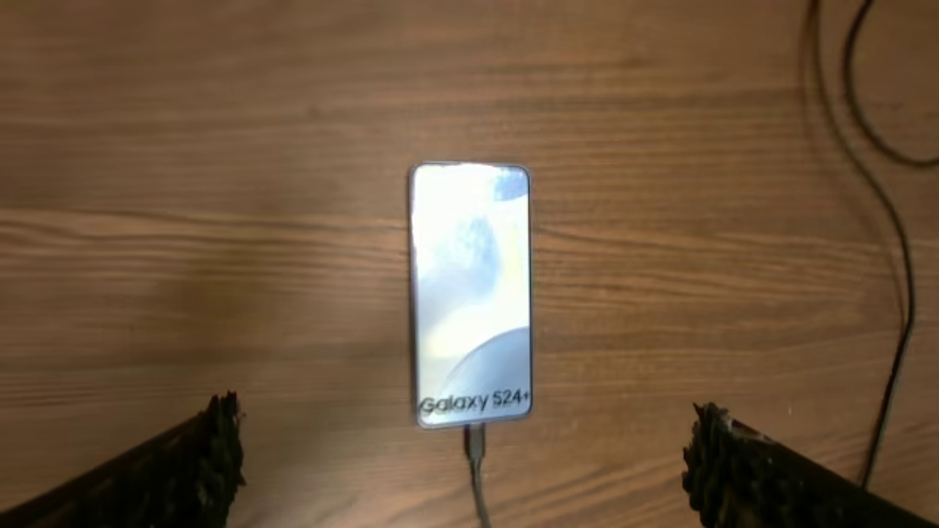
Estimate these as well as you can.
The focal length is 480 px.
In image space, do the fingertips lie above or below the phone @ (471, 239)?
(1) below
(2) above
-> (1)
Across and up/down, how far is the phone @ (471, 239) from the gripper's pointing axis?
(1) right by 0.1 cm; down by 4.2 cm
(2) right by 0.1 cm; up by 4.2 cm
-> (1)
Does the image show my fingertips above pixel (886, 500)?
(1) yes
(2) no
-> (1)
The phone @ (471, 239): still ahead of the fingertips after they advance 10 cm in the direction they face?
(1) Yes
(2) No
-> (1)
